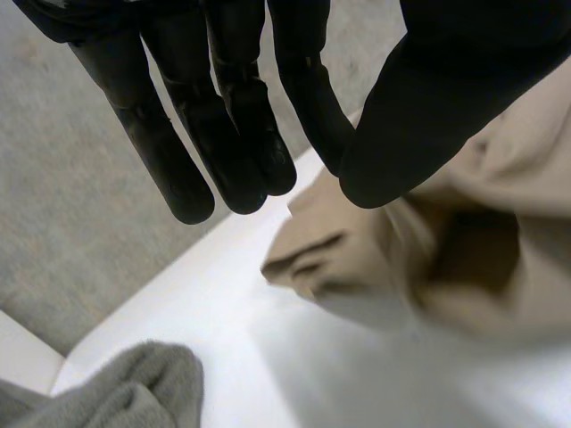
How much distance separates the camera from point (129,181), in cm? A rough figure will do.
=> The range from the camera to point (129,181) is 62 cm.
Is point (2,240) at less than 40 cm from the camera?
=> No.
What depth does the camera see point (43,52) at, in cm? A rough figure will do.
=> Point (43,52) sits 54 cm from the camera.
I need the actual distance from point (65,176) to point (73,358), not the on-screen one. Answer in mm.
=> The straight-line distance between point (65,176) and point (73,358) is 312 mm.
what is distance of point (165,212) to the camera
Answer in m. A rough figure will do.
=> Along the camera's viewing axis, point (165,212) is 0.65 m out.
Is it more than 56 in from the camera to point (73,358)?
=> No.
